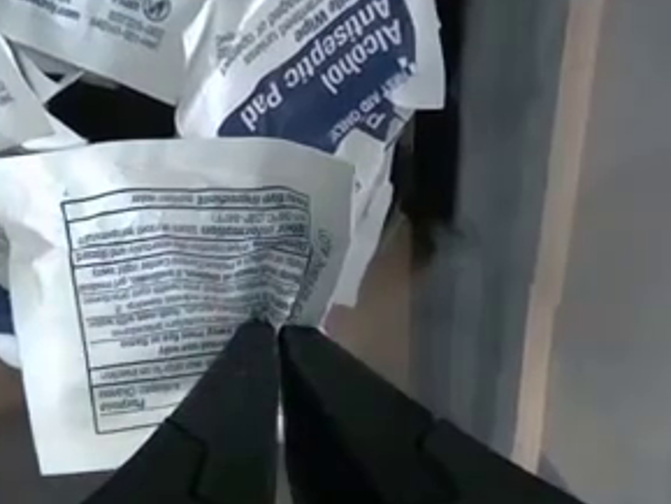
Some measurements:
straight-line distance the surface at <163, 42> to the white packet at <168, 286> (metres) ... 0.035
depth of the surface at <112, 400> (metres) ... 0.117
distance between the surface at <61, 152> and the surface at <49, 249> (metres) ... 0.015
